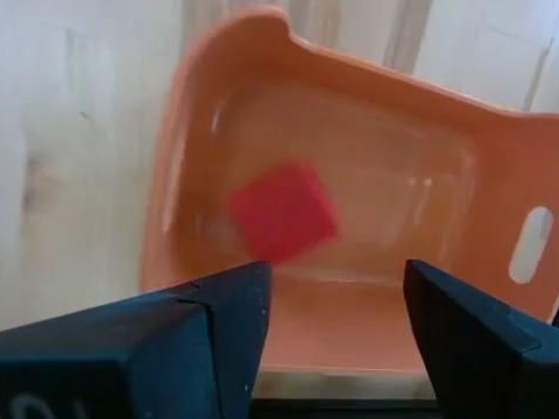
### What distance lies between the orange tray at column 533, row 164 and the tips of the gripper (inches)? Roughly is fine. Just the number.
4

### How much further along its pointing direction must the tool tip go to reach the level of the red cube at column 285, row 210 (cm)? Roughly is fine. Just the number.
6

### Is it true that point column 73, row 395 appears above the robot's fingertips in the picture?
no

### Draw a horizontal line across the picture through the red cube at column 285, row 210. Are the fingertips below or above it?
below

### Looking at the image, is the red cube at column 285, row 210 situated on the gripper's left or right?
left

